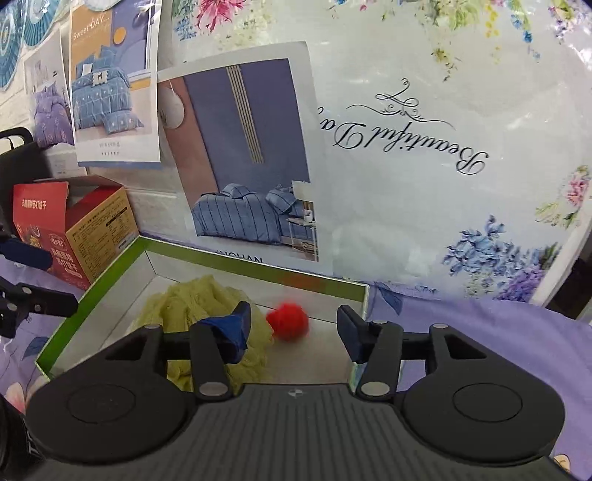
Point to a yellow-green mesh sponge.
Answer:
[192,299]

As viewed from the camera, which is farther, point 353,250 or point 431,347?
point 353,250

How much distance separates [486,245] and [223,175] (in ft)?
0.953

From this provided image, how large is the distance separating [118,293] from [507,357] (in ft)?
1.489

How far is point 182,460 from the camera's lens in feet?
0.110

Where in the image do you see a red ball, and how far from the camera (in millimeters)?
(288, 321), 262 millimeters

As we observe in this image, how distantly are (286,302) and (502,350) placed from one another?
0.830 feet

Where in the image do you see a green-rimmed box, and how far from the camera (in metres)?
(92, 293), 0.238 metres

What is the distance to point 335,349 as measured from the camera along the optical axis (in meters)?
0.258

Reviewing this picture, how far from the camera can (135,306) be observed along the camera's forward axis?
0.297 meters

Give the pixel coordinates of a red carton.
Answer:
(48, 226)

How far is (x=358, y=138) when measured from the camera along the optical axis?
0.230 metres

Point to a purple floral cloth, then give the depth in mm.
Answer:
(462, 318), 264 mm

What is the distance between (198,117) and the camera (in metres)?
0.242

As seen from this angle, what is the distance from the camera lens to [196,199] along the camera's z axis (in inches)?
12.93

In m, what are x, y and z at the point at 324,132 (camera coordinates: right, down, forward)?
(0.026, -0.098, 0.236)

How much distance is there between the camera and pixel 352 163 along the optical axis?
245 mm

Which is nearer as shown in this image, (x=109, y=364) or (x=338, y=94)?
(x=109, y=364)

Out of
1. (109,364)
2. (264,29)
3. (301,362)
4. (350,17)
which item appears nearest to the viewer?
(109,364)

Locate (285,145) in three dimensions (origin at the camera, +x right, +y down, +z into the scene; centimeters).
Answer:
(-0.9, -8.2, 22.8)

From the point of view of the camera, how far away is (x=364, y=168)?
0.244 metres

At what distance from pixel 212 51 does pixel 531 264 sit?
1.344 ft
